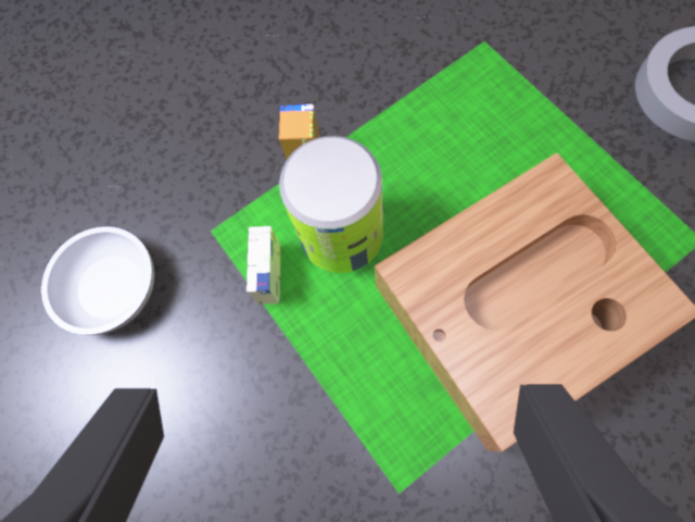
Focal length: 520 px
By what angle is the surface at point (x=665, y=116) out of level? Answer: 90 deg.
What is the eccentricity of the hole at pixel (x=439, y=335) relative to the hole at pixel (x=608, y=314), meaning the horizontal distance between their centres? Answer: 123 millimeters.
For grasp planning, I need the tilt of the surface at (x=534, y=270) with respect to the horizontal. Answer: 0 deg.
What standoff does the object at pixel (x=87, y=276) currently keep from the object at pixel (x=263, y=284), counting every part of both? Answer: 88 millimeters.
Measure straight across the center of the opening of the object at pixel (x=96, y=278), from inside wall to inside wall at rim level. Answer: 87 millimeters.
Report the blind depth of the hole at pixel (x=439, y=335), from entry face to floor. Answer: 9 millimeters.
